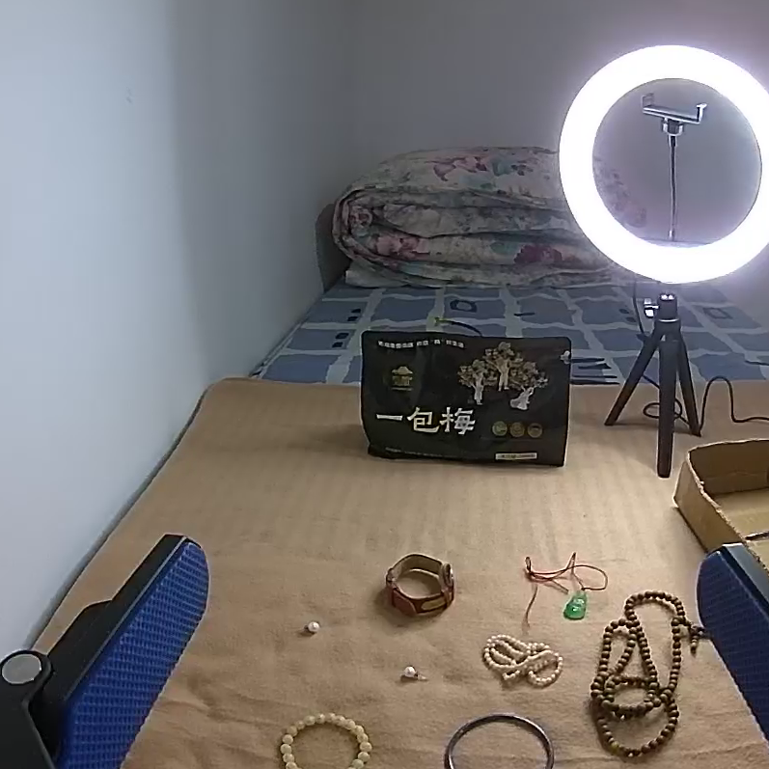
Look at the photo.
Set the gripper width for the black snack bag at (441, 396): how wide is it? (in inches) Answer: I'd put it at 5.5 inches.
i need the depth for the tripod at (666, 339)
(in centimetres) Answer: Depth: 65.0 centimetres.
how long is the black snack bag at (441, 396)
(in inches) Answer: It's about 9.2 inches long.
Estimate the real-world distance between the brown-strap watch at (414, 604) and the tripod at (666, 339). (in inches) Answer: My estimate is 16.1 inches.
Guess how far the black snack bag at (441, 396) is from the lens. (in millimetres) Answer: 663 millimetres, roughly.
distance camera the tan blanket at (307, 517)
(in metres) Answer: 0.575 metres, roughly.
